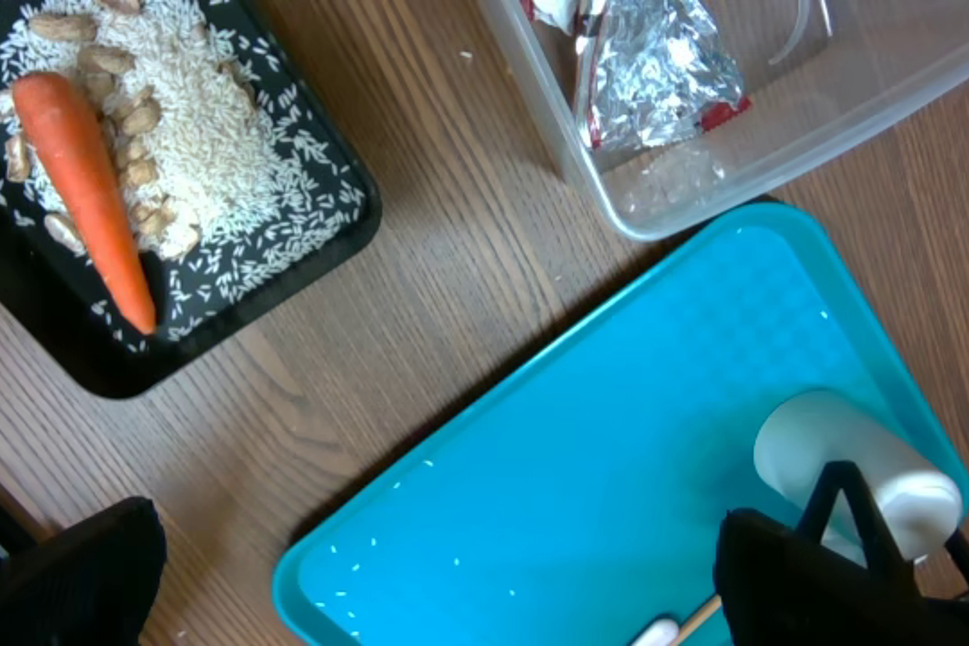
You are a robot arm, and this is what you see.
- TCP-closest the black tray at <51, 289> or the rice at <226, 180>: the rice
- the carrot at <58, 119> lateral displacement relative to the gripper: 173 mm left
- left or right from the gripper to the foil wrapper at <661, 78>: right
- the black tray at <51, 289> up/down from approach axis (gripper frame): 48 mm down
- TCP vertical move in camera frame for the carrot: up
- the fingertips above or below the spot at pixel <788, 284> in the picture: below
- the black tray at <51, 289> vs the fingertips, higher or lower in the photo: higher
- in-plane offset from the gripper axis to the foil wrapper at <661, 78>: 107 mm right, 56 mm up
